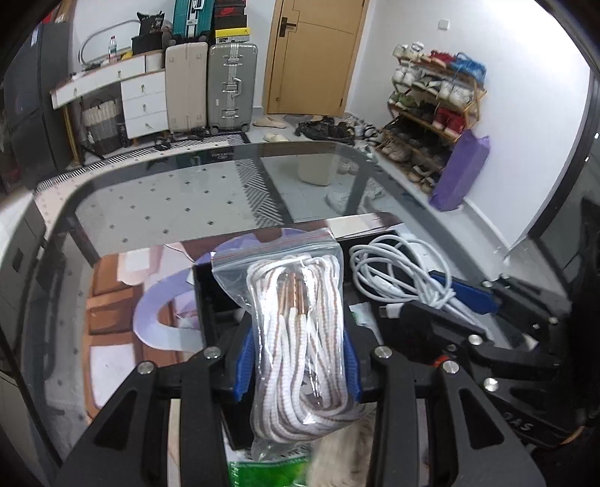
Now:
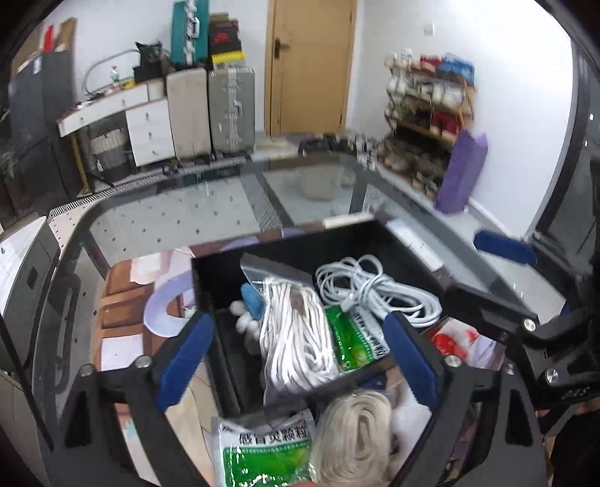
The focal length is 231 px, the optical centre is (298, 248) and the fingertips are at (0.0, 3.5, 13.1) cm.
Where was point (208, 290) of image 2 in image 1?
[208, 296]
